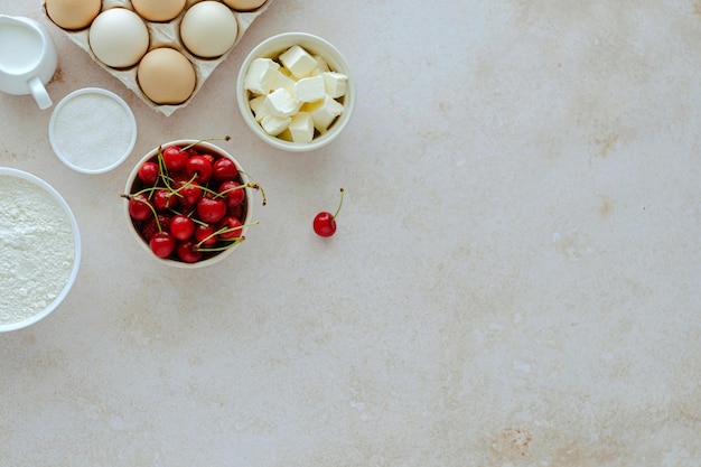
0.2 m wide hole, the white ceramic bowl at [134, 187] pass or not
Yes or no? yes
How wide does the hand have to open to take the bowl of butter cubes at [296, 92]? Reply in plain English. Just about 0.095 m.
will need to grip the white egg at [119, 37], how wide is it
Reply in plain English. Approximately 0.045 m.
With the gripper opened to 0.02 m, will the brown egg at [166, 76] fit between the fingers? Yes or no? no
